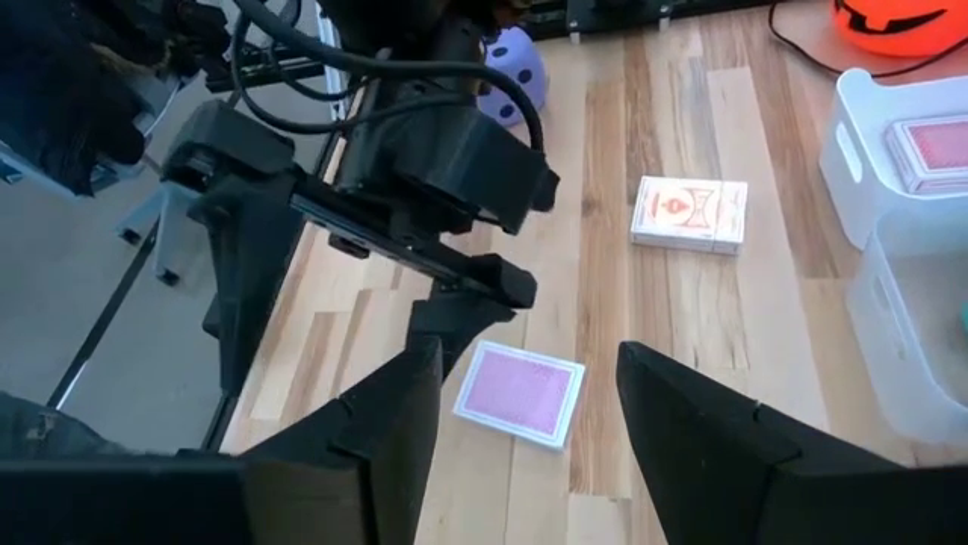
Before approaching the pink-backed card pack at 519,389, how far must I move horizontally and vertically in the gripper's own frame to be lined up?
1.7 cm right, 16.7 cm down
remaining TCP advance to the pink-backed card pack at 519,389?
roughly 23.8 cm
